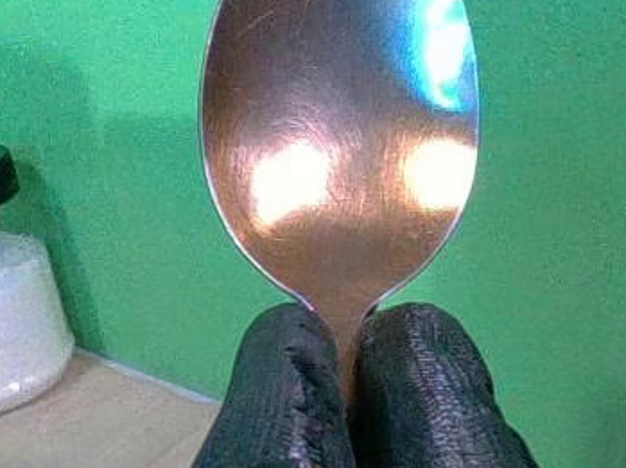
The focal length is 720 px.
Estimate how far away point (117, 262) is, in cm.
45.6
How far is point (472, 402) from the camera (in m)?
0.07
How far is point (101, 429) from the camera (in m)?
0.43
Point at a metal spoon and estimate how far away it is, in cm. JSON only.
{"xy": [339, 78], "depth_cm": 11.0}
